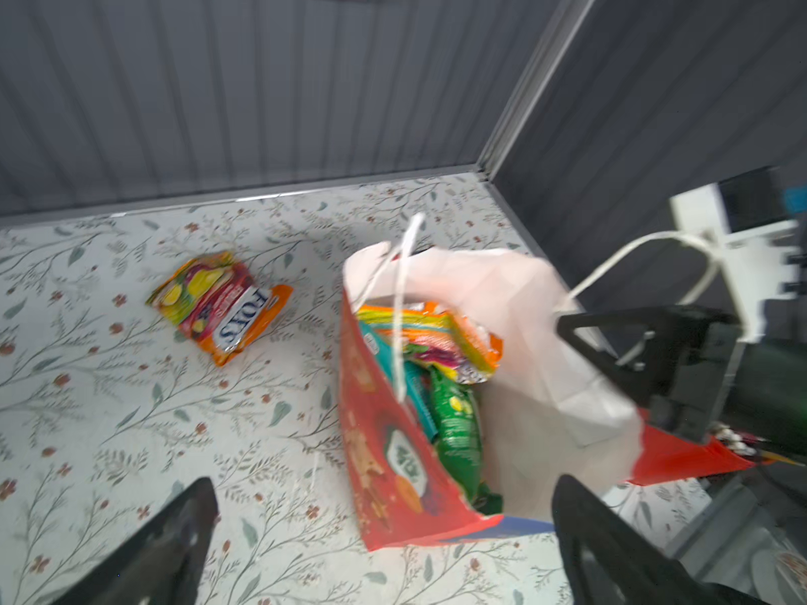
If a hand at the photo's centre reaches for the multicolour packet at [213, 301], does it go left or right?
left
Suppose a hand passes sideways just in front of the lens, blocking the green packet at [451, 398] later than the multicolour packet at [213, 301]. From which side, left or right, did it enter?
left
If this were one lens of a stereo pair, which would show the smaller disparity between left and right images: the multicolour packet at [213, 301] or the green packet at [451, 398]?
the multicolour packet
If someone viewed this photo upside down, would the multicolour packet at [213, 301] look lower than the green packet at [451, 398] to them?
yes
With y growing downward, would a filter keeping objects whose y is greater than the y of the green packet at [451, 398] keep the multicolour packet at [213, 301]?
no
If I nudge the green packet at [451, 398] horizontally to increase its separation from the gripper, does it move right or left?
right
